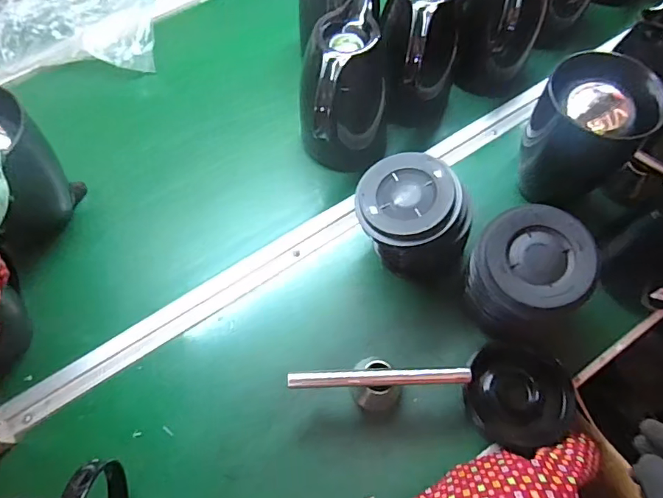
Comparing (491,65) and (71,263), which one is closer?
(71,263)

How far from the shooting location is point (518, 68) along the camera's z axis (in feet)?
2.467

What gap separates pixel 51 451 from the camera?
538mm

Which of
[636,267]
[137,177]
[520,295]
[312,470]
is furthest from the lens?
[137,177]

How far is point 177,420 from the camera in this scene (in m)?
0.572

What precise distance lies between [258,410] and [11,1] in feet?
2.549

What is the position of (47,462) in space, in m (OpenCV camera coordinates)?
(-0.314, 0.236, 0.529)

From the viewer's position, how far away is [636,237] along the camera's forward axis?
2.014 ft

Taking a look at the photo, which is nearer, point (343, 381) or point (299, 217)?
point (343, 381)

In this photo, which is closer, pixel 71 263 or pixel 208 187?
pixel 71 263

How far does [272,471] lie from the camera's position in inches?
21.76

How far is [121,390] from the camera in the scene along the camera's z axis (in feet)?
1.922

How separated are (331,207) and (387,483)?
36.7 cm

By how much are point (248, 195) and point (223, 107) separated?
0.176 meters

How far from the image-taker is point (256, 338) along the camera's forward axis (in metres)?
0.610

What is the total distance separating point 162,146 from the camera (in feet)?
2.482

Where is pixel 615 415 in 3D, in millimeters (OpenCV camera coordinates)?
(428, 251, 722)

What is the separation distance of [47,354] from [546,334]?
624mm

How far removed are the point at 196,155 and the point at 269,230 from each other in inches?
6.82

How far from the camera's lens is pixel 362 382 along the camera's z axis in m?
0.531

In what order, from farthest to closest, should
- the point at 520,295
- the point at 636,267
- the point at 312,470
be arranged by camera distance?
the point at 636,267 > the point at 312,470 > the point at 520,295

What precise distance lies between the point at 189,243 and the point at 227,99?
10.30 inches

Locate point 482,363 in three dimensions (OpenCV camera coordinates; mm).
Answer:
(190, 144, 603)
